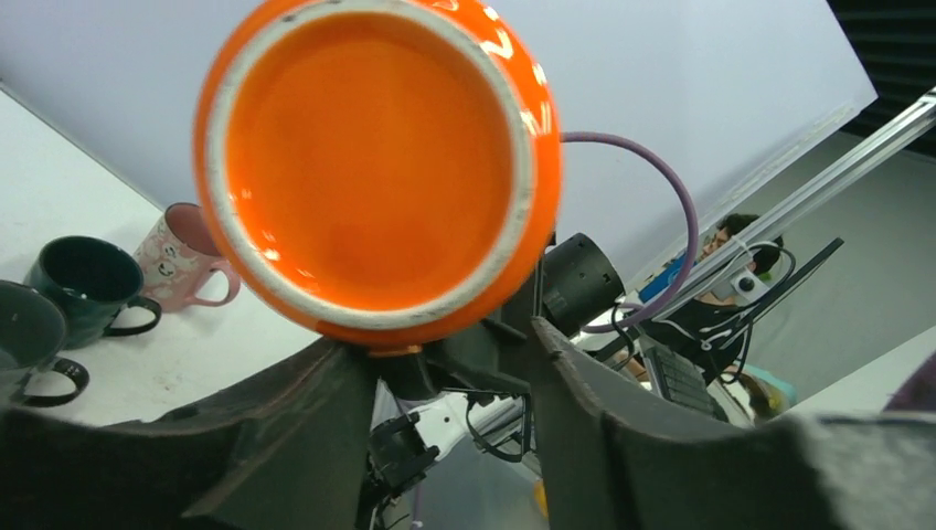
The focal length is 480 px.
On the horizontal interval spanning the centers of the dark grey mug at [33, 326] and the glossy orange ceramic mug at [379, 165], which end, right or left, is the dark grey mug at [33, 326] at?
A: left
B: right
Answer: A
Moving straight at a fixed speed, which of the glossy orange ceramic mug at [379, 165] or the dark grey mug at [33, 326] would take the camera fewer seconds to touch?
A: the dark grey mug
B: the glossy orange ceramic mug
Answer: B
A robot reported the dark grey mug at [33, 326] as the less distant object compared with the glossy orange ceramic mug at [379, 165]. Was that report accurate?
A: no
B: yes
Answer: A
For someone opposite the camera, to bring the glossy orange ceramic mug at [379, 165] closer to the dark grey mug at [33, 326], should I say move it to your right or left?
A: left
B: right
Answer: B
